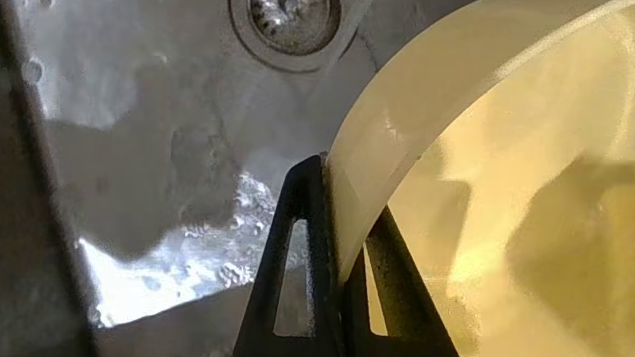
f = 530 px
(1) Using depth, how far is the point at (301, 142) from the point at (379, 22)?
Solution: Just about 0.133 meters.
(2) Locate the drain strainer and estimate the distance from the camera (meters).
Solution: (290, 4), 0.481 meters
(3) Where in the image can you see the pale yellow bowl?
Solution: (567, 169)
